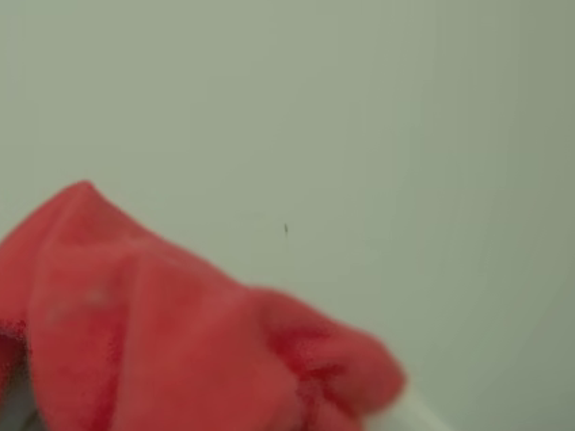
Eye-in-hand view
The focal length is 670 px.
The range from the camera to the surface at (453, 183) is 58.5 centimeters.
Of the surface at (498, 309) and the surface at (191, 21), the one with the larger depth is the surface at (498, 309).
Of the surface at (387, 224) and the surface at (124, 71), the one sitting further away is the surface at (387, 224).
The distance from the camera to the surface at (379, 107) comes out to 54.8 centimeters.
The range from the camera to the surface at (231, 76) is 50.0 centimeters.
